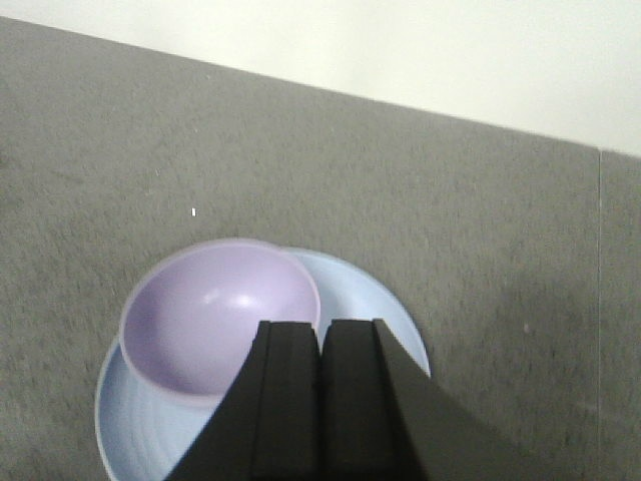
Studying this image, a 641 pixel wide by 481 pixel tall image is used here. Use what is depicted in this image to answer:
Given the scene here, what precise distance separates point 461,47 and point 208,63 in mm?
352

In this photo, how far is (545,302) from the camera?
0.423 meters

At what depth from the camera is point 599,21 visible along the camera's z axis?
1.627 ft

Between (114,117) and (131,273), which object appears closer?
(131,273)

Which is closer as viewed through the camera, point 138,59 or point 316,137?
point 316,137

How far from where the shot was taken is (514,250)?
0.466 meters

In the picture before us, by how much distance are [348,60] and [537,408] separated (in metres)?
0.452

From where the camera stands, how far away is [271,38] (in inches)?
25.68

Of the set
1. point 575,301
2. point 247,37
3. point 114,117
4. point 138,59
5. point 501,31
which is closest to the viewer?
point 575,301

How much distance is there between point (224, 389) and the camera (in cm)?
35.2

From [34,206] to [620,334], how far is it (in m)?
0.542

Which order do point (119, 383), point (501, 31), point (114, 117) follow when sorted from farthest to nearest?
point (114, 117)
point (501, 31)
point (119, 383)

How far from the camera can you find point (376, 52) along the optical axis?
0.609 metres

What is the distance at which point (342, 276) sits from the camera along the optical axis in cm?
40.7

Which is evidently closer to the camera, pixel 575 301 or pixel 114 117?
pixel 575 301

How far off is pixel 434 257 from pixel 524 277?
0.079 meters

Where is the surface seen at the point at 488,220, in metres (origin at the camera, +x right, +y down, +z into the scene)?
(0.164, -0.004, 0.492)

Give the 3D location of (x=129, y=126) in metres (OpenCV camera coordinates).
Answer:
(-0.230, -0.118, 0.598)

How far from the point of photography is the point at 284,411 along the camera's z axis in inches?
3.18

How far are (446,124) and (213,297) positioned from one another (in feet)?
1.216

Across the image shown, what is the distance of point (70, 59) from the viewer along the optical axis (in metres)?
0.711

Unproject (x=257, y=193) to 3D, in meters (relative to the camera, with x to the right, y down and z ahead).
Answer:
(-0.067, -0.033, 0.516)

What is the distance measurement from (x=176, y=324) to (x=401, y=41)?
0.414 meters
